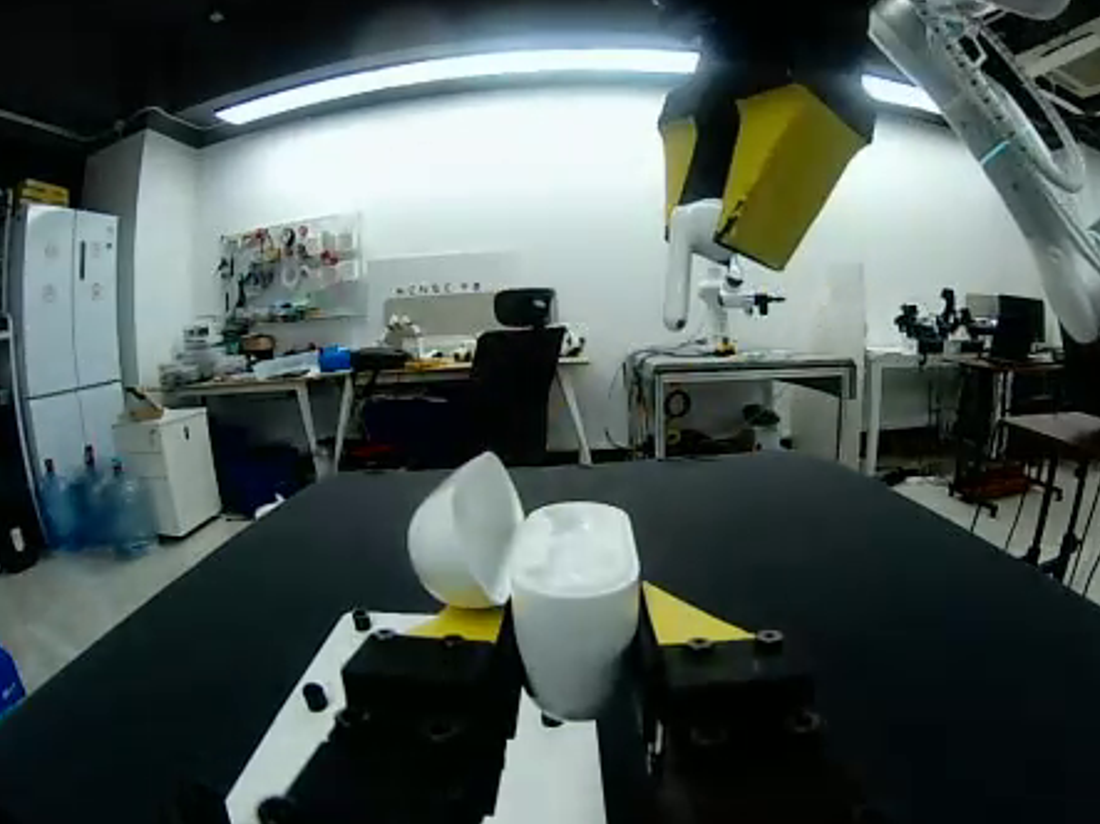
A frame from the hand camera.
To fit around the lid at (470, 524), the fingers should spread 23 millimetres.
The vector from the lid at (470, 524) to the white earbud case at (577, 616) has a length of 31 millimetres.
